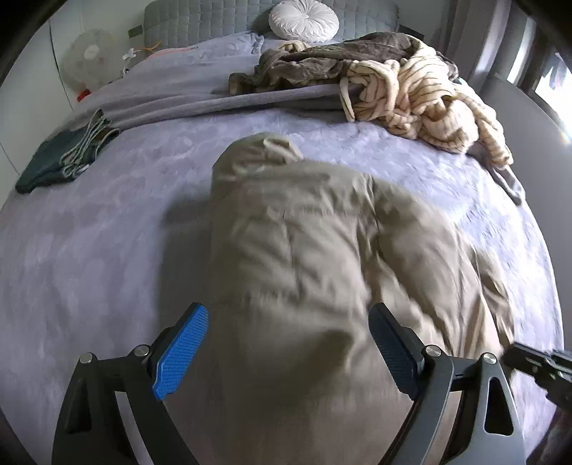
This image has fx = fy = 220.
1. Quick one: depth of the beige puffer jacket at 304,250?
13.1 centimeters
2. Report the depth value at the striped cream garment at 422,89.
32.1 centimeters
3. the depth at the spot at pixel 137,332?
18.8 centimeters
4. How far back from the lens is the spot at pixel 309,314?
11.5 centimeters
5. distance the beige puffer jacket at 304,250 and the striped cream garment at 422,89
47.7 centimeters
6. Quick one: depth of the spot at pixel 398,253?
12.9 centimeters
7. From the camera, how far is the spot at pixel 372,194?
14.9 centimeters
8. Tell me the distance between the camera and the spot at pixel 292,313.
11.6 centimeters
